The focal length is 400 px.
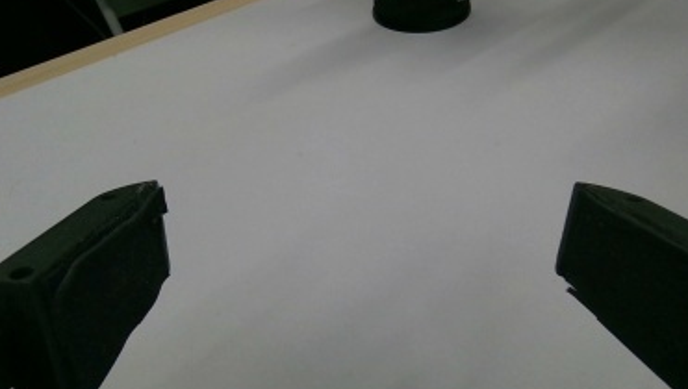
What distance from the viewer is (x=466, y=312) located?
16.2 cm

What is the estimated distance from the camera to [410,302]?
0.167 m

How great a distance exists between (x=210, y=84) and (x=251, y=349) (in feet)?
0.694

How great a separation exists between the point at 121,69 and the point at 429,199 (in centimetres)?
28.0

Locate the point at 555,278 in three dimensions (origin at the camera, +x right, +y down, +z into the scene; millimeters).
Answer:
(88, 35, 170)

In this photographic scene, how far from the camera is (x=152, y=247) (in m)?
0.085

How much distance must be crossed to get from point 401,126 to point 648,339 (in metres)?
0.186

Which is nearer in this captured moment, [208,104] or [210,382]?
[210,382]

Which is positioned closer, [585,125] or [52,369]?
[52,369]

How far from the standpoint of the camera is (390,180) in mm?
216

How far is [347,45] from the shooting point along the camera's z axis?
32.4 cm

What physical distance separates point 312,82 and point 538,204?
17.2cm

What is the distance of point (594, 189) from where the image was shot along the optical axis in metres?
0.085

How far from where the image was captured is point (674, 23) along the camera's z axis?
306 mm

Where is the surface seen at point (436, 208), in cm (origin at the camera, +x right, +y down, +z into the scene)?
(4.6, 0.7, 20.1)

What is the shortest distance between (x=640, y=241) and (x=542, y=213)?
0.126 metres

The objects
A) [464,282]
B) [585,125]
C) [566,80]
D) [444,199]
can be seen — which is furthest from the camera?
[566,80]

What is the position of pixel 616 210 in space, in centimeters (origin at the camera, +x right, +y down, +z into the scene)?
(5.3, 0.3, 7.9)

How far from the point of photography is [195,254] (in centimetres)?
19.1

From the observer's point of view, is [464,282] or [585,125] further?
[585,125]

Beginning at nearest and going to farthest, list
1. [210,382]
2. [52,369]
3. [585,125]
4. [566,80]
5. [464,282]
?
[52,369]
[210,382]
[464,282]
[585,125]
[566,80]

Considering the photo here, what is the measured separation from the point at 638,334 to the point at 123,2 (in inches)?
66.77

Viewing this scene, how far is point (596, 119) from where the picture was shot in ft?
0.781
